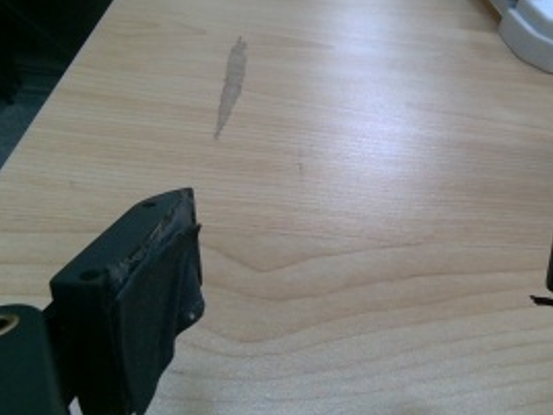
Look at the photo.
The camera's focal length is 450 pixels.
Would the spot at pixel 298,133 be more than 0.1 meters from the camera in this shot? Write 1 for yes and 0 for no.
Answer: 1
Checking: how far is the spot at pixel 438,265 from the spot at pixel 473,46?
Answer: Somewhere around 0.208 meters.
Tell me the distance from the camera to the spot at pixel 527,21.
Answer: Roughly 0.277 meters.
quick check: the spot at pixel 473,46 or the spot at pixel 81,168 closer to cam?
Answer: The spot at pixel 81,168 is the nearer one.
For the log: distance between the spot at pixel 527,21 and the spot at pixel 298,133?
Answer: The distance is about 0.188 meters.
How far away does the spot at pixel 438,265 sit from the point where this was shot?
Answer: Maybe 0.165 meters.
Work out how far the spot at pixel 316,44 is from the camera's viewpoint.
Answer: Around 0.280 meters.
